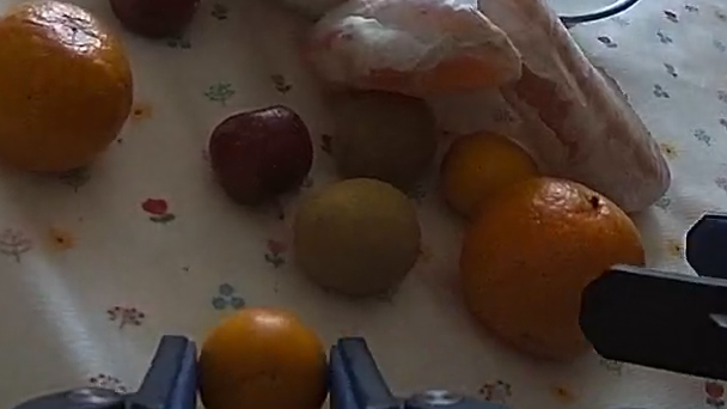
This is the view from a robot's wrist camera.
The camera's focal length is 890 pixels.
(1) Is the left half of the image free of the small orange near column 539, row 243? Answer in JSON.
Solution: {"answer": "yes"}
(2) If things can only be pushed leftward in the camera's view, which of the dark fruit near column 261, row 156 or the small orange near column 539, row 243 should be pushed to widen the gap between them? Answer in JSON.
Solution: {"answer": "the dark fruit"}
